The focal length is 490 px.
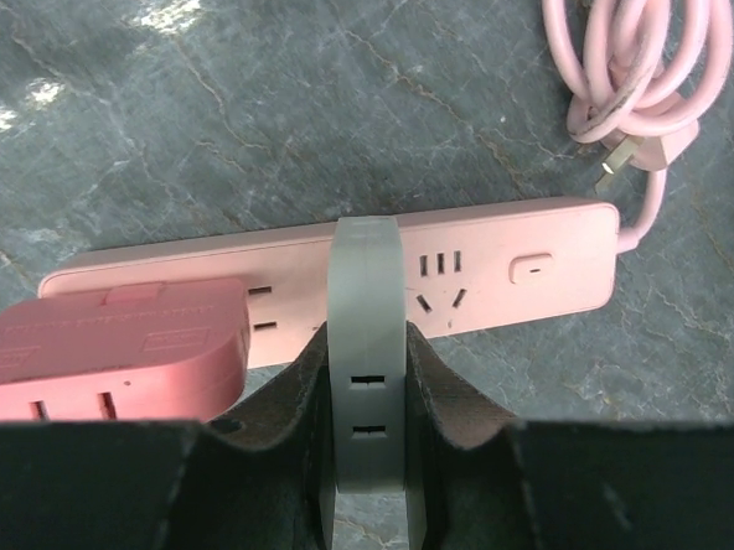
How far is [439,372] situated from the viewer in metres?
0.10

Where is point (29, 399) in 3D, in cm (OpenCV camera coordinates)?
(-6.7, 2.5, 9.7)

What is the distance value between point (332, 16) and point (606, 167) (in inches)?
4.38

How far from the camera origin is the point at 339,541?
0.227 feet

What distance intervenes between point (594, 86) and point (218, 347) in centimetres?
14.6

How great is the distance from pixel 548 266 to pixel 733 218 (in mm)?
122

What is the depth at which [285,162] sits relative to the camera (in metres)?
0.18

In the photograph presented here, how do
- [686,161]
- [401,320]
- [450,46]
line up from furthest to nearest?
[686,161]
[450,46]
[401,320]

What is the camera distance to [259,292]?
0.526 feet

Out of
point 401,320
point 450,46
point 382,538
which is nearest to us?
point 401,320

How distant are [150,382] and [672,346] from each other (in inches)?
9.80

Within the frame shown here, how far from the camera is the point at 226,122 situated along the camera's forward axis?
0.548ft

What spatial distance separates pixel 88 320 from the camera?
12.4 cm

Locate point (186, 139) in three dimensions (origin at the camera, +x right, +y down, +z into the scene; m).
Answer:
(-0.062, -0.047, 0.166)

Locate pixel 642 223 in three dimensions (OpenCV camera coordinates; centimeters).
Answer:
(11.7, -2.2, 20.2)

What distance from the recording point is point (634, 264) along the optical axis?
224mm

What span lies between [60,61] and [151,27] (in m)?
0.03

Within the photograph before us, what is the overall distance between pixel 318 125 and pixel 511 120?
7.7cm

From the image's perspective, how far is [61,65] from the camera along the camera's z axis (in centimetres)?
15.1

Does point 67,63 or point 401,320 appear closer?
point 401,320

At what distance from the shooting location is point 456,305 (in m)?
0.18

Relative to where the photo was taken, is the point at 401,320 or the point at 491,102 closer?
the point at 401,320

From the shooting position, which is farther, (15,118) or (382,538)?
(382,538)
